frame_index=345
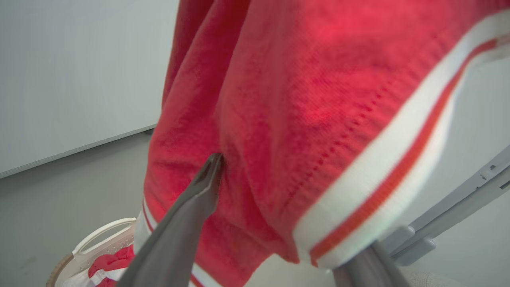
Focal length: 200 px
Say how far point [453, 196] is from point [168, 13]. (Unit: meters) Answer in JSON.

{"result_m": 0.969}

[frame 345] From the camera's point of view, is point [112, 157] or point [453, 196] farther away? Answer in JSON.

{"result": "point [112, 157]"}

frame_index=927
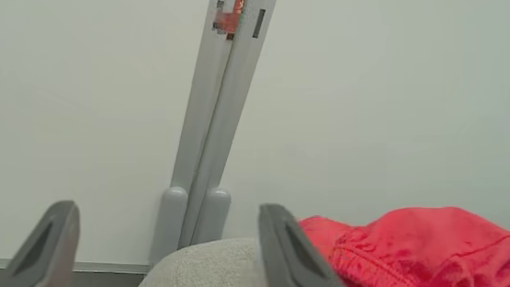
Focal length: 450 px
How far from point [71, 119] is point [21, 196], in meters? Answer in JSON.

{"result_m": 0.143}

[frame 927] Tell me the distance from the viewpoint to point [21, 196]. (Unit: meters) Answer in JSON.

{"result_m": 0.591}

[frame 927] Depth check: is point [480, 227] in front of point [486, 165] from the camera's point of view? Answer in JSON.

{"result": true}

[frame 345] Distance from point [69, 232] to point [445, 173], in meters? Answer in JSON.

{"result_m": 0.989}

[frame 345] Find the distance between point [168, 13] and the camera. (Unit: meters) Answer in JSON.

{"result_m": 0.591}

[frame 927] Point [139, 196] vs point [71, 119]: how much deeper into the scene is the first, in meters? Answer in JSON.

{"result_m": 0.087}

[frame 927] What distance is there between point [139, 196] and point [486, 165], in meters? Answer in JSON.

{"result_m": 0.572}

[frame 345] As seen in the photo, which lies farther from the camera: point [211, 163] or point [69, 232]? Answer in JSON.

{"result": "point [69, 232]"}

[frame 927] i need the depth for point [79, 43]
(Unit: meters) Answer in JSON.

{"result_m": 0.530}

